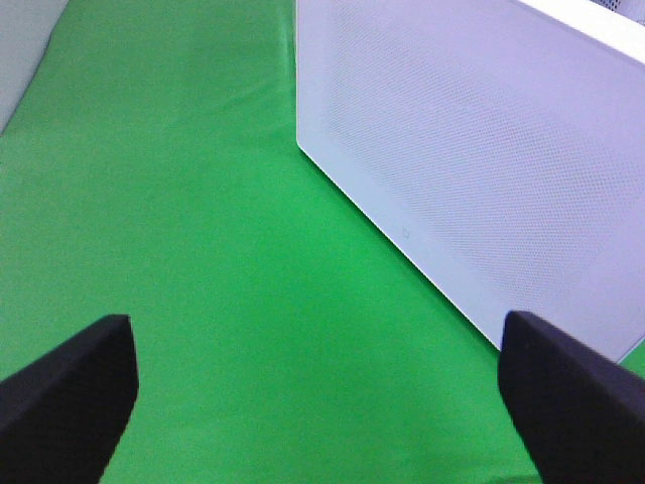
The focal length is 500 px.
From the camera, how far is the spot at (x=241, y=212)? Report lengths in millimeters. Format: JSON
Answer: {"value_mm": 463}
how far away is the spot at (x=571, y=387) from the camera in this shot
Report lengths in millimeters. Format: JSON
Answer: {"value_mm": 92}
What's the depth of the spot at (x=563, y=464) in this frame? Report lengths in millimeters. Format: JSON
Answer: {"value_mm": 95}
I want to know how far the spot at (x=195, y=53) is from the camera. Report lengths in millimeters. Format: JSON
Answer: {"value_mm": 628}
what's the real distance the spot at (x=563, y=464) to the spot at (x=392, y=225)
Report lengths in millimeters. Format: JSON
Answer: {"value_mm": 328}
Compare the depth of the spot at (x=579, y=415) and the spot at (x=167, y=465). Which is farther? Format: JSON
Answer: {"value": "spot at (x=167, y=465)"}
